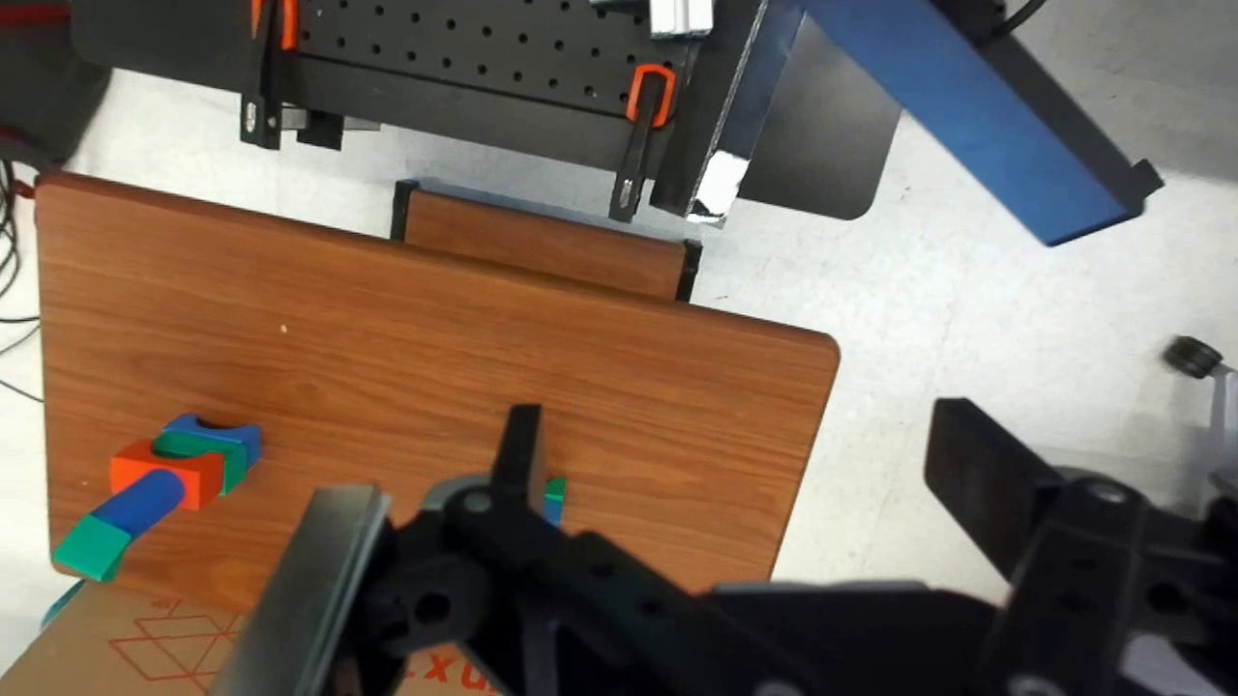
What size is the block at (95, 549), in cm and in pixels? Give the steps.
Real span: about 3.4 cm
Opposite edges: (67, 535), (120, 562)
Span in pixels = sqrt((120 - 67)^2 + (562 - 535)^2) = 59 px
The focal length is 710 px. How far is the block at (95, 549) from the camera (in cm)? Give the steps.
Distance from the camera = focal length * real span / span in pixels = 710 * 3.4 / 59 = 40.9 cm
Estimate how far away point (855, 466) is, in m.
1.337
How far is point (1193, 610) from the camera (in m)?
0.113
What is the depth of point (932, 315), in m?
1.242
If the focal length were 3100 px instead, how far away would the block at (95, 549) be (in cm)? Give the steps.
Distance from the camera = focal length * real span / span in pixels = 3100 * 3.4 / 59 = 178.6 cm
